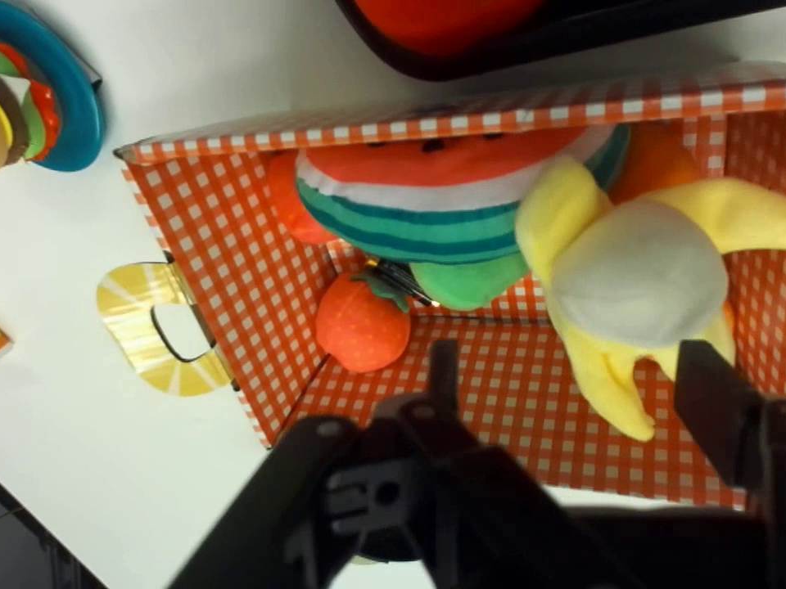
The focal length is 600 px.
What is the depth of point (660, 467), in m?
0.270
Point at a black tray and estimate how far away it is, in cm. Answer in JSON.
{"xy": [575, 25], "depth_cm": 23.2}
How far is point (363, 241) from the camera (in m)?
0.238
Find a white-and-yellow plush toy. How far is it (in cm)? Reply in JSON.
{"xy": [623, 260], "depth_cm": 17.9}
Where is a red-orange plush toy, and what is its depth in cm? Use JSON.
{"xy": [364, 312], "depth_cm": 32.9}
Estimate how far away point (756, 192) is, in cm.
19.3
